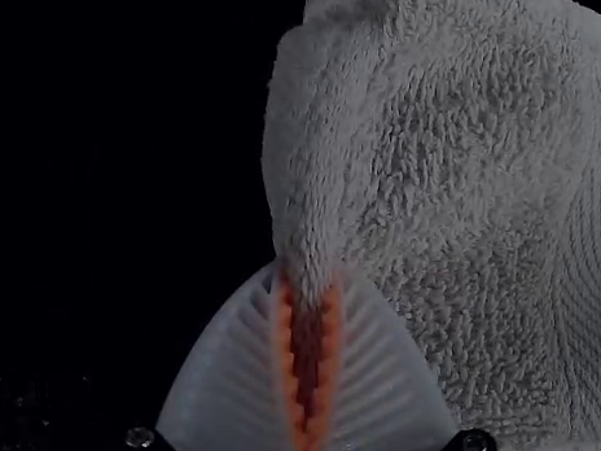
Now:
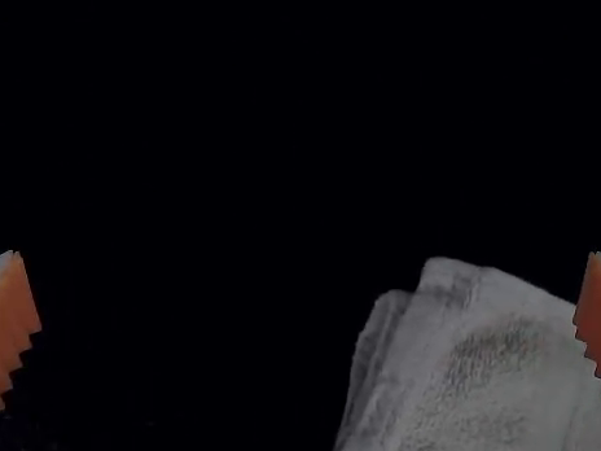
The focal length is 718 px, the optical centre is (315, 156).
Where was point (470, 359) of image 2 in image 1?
moved
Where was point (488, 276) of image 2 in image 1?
moved
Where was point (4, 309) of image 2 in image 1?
on the gripper
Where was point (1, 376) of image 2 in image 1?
on the gripper
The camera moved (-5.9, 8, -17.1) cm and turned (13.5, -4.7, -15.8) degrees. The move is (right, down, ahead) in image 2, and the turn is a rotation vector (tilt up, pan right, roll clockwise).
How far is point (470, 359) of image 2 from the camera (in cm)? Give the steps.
In image 1: it moved, so can't triangulate
Estimated depth: about 23.3 cm
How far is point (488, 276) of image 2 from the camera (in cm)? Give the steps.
In image 1: it moved, so can't triangulate
Estimated depth: about 24.5 cm
